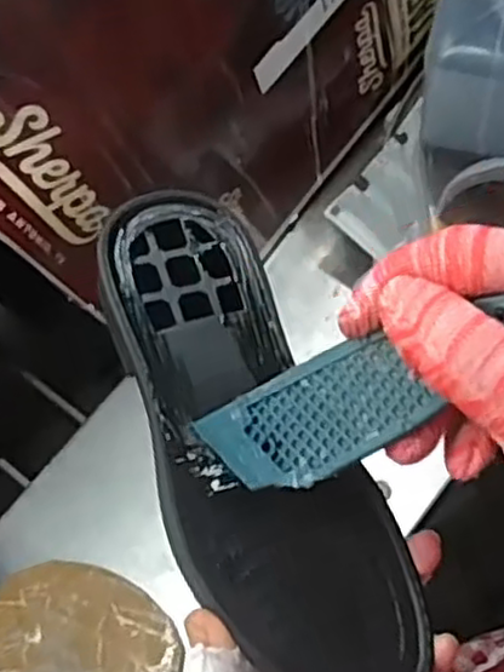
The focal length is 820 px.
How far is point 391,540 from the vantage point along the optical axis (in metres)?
0.298

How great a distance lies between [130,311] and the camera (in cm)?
29.6

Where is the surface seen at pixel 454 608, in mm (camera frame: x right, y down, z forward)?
(148, 199, 582)

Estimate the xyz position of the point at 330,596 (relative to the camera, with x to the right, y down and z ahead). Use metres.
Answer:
(0.028, 0.091, 0.284)

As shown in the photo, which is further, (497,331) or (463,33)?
(463,33)

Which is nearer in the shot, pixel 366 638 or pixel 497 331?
pixel 497 331

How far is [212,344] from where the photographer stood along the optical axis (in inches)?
11.88

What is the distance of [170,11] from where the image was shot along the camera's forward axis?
0.425 m

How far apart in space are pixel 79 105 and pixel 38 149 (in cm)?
3.0

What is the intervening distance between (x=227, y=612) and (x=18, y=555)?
0.377m

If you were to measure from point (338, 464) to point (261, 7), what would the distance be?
31.6 centimetres

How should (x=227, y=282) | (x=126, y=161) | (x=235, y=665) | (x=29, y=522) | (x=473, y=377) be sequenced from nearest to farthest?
(x=473, y=377), (x=235, y=665), (x=227, y=282), (x=126, y=161), (x=29, y=522)

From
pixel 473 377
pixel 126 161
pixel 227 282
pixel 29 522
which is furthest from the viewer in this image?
pixel 29 522

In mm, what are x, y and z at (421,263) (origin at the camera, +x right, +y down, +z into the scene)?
(48, -21, 229)

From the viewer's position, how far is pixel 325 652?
27.7 cm

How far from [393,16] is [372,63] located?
3.6cm

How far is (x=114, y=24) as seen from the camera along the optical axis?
0.405 meters

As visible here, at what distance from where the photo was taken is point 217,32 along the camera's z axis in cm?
45.7

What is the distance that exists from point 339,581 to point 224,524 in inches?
1.82

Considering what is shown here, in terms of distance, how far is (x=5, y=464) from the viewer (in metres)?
0.661

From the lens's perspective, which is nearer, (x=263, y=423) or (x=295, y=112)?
(x=263, y=423)

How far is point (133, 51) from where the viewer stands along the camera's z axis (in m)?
0.424

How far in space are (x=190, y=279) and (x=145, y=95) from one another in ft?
0.583
